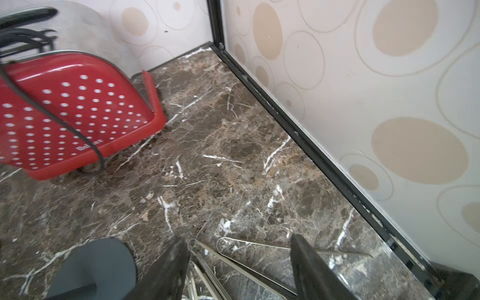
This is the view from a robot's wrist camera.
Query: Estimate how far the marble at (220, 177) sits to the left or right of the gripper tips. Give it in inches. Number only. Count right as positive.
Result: -1.5
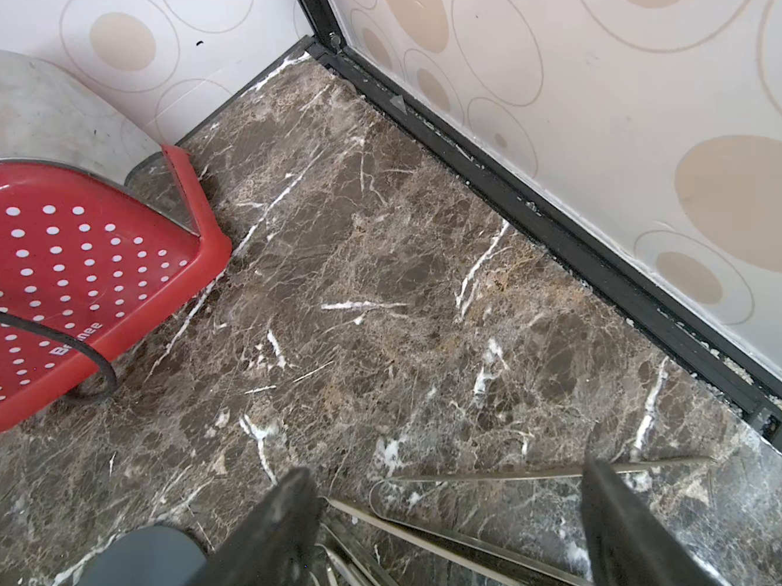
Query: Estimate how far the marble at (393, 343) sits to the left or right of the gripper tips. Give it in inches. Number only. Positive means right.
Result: -2.0
